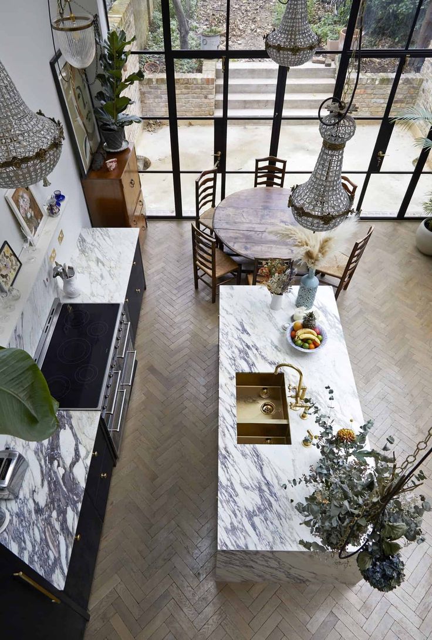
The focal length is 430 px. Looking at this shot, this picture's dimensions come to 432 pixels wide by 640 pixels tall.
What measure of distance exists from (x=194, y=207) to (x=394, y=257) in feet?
9.52

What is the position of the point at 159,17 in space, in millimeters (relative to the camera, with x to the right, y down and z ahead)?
(-609, -3285, 4715)

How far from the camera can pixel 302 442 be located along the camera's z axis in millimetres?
3088

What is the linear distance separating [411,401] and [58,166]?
4.11 m

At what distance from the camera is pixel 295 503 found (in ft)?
9.28

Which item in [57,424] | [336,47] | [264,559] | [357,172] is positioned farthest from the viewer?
[357,172]

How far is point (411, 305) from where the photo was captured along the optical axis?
17.1 ft

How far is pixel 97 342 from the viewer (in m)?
3.64

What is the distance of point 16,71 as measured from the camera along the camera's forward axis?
10.6 ft

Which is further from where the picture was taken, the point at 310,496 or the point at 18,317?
the point at 18,317

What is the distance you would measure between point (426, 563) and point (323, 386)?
5.14 ft

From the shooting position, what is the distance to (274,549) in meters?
2.66

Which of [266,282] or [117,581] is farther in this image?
[266,282]

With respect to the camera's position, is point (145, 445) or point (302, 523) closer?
point (302, 523)

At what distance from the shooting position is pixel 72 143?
4465mm

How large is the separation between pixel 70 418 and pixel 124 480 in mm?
962

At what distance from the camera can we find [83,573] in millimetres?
3021

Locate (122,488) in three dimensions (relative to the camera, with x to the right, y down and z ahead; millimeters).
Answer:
(-806, 1451, 3736)

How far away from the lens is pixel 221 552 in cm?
274

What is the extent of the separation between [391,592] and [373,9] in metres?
5.58

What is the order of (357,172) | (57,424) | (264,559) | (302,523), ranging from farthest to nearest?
(357,172), (264,559), (302,523), (57,424)

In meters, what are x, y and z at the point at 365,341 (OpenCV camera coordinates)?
(1.66, 0.24, 4.83)

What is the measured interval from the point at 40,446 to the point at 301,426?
72.7 inches
